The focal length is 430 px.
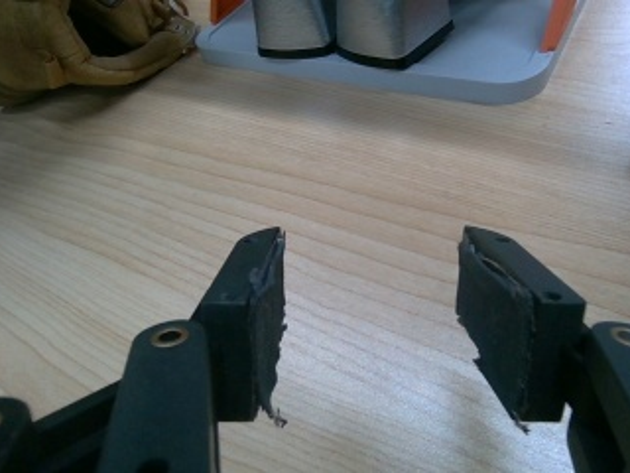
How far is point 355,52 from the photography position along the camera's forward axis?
23.6 cm

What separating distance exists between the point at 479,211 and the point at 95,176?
0.21 m

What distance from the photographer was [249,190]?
21.5 cm

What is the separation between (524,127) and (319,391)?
0.15 meters

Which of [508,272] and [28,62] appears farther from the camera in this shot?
[28,62]

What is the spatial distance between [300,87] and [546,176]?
0.496ft

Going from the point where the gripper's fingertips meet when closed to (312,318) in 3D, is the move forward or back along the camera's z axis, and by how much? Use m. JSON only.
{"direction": "forward", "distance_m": 0.050}

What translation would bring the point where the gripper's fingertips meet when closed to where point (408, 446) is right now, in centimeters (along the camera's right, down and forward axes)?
(1.4, 5.7, 1.5)

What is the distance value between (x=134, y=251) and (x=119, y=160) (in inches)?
3.16

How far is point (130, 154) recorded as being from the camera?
0.860 ft

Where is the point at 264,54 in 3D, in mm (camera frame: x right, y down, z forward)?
(-31, -113, 267)

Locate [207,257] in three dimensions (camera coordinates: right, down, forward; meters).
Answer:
(-0.048, 0.009, 0.195)

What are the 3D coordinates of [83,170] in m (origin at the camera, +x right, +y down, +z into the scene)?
(-0.139, -0.040, 0.264)

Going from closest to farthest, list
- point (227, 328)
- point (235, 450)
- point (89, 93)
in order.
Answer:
point (227, 328) < point (235, 450) < point (89, 93)

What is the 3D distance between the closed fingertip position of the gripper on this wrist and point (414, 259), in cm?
6.0

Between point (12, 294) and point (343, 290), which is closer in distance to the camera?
point (343, 290)

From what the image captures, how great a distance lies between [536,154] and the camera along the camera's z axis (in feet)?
0.60

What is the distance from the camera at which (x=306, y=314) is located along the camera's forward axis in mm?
164

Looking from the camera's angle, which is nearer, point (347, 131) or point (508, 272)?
point (508, 272)

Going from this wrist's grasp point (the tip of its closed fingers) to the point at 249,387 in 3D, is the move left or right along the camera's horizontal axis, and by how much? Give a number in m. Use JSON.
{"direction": "left", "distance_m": 0.026}

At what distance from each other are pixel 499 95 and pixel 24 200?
0.27 metres

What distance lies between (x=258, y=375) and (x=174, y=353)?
0.65 inches

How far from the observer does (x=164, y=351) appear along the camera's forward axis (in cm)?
6.5

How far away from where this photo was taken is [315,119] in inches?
9.34

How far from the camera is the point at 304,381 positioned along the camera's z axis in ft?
0.48

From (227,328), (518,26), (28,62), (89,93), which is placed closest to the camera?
(227,328)

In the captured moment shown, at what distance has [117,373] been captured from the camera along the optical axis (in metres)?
0.17
